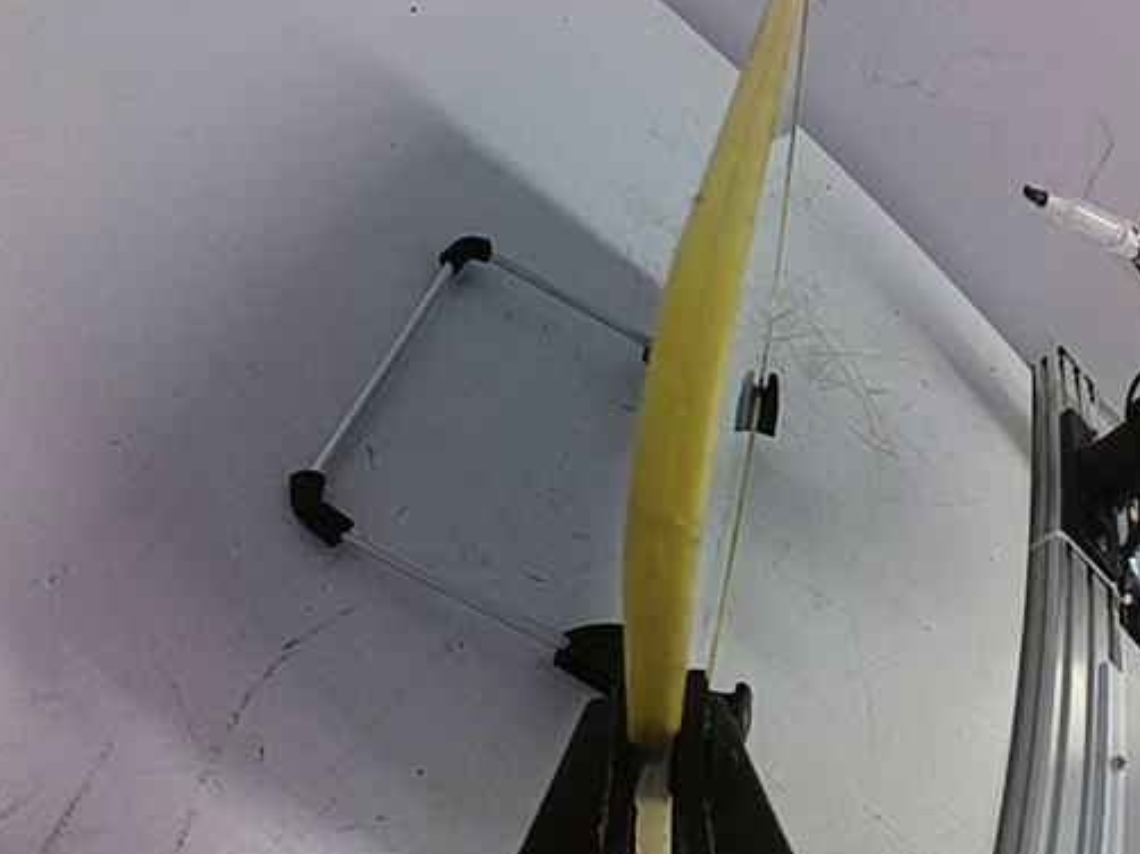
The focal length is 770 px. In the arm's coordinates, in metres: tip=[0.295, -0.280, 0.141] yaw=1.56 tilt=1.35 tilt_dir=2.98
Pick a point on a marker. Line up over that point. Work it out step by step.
Marker: at (1127, 239)
Where the gripper would land: (380, 837)
Error right in the picture ≈ 0.101 m
Error up in the picture ≈ 0.114 m
Picture right, in the arm's axes = (cos(yaw), sin(yaw)) = (cos(1.56), sin(1.56)) = (0.011, 1.000)
Picture up, in the arm's axes = (-sin(yaw), cos(yaw)) = (-1.000, 0.011)
Move = error right · picture right + error up · picture up = 0.101 · (0.011, 1.000) + 0.114 · (-1.000, 0.011) = (-0.113, 0.102) m
Goal = tip + move = (0.295, -0.280) + (-0.113, 0.102) = (0.182, -0.178) m
Distance to move = √((-0.113)² + 0.102²) = 0.152 m
Already lined up (within 0.02 m)? 0.152 ≥ 0.02, so no
